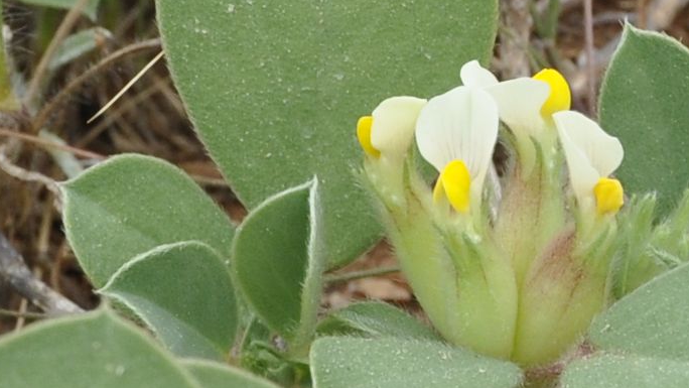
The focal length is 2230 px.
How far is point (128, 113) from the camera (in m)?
0.303
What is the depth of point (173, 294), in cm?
22.3
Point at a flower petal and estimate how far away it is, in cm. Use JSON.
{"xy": [587, 154], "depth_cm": 22.2}
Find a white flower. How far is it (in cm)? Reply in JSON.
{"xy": [459, 143], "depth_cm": 21.9}
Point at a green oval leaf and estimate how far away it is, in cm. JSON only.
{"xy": [319, 1], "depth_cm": 23.1}
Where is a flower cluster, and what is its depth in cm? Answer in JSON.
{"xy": [494, 221], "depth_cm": 22.6}
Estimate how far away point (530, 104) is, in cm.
22.1
